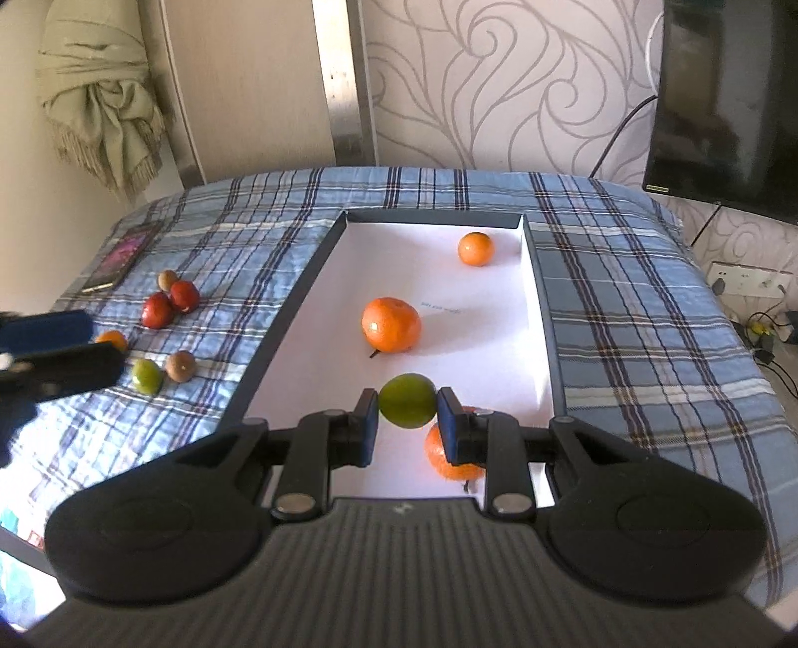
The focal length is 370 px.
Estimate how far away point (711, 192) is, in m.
0.45
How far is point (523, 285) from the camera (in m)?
0.30
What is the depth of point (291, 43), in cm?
43.7
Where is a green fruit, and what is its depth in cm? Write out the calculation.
Position in the image: (408, 400)
Endpoints: (407, 373), (407, 428)
Apparent size = 428 - 373 = 55 px
Physical size ≈ 2.2 cm
Depth = focal length × physical size / apparent size = 370 × 2.2 / 55 = 14.8 cm
